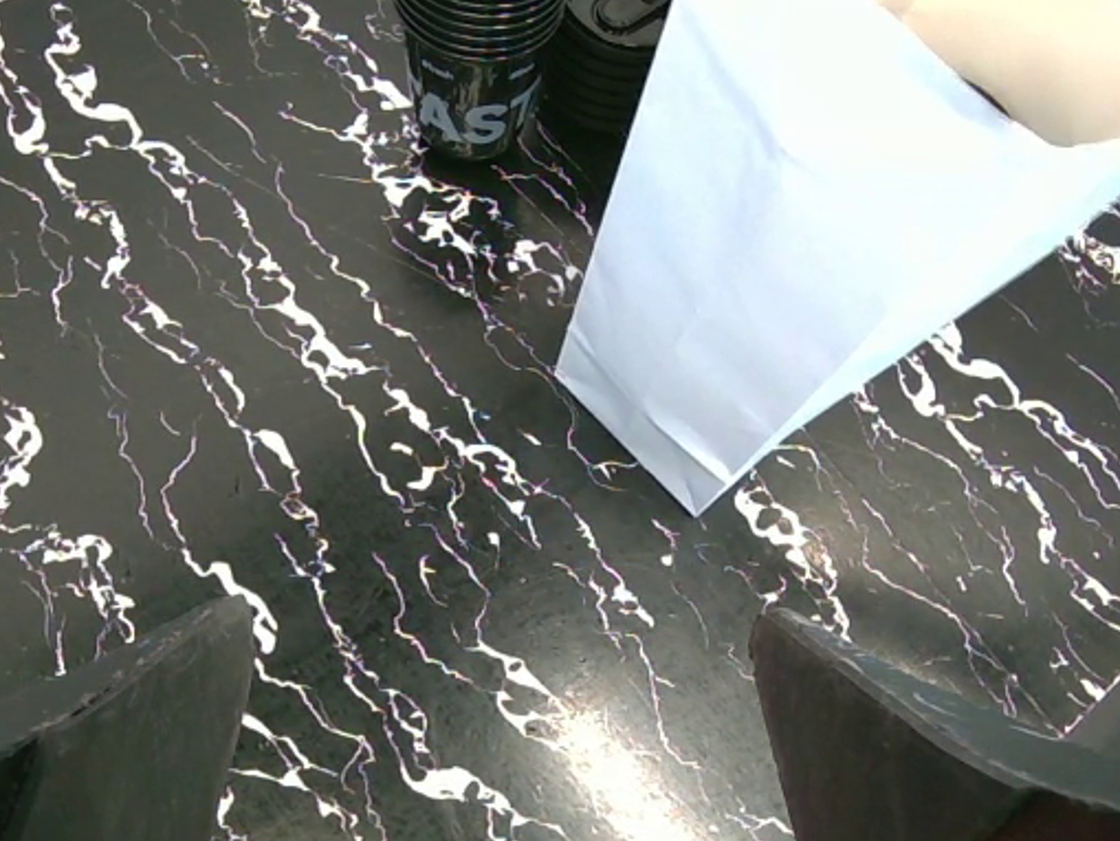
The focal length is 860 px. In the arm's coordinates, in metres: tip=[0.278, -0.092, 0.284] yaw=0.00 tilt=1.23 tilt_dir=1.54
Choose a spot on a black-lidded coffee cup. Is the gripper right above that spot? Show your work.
Black-lidded coffee cup: pixel (478, 34)
Going straight down, the gripper lands at: (452, 760)
Gap right in the picture ≈ -0.005 m (measured parallel to the ground, though from here the point appears right of the landing spot)
Gap up in the picture ≈ 0.323 m
Picture right, in the arm's axes = (cos(yaw), sin(yaw)) = (cos(0.00), sin(0.00)) = (1.000, 0.000)
Picture up, in the arm's axes = (-sin(yaw), cos(yaw)) = (0.000, 1.000)
Move = gap right * picture right + gap up * picture up = -0.005 * (1.000, 0.000) + 0.323 * (0.000, 1.000) = (-0.005, 0.323) m
Goal = tip + move = (0.278, -0.092) + (-0.005, 0.323) = (0.273, 0.231) m
Distance to move = sqrt((-0.005)^2 + 0.323^2) = 0.323 m
Lined up (within 0.02 m)? 0.323 >= 0.02, so no
